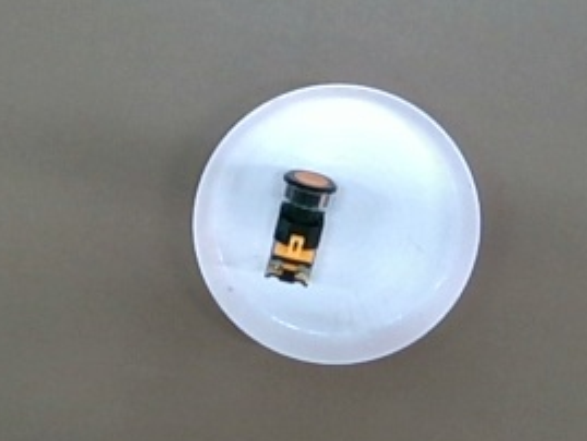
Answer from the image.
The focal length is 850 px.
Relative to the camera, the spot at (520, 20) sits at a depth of 53.2 cm.
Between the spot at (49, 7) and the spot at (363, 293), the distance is 27.7 cm.
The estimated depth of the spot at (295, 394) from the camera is 59.0 cm.
